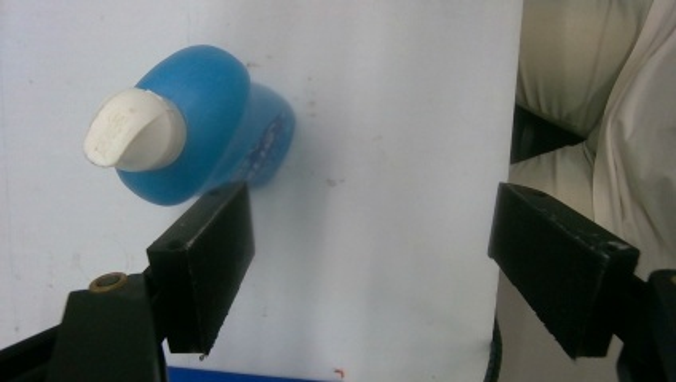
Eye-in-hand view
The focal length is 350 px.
Report the depth value at the blue bottle located at (203,132). Report lengths in cm. Just the number. 15.3
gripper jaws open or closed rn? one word Open
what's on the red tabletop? The tabletop is white, not red; there's a bottle on it.
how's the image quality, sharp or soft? It's a bit soft and grainy, with the bottle's label too blurry to read.
What's the depth to the point at (656,24)? Report lengths in cm. Just the number. 38.0
